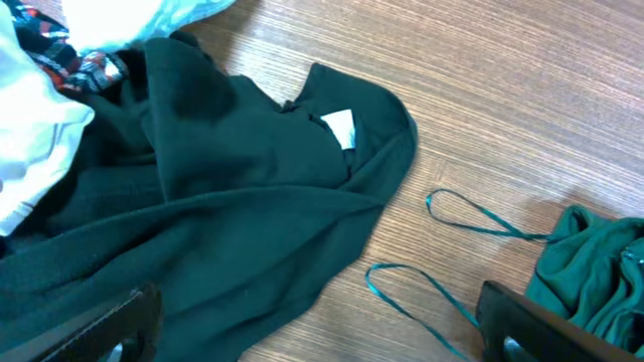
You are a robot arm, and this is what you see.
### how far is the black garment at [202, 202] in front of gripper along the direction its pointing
0.077 meters

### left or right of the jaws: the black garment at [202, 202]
left

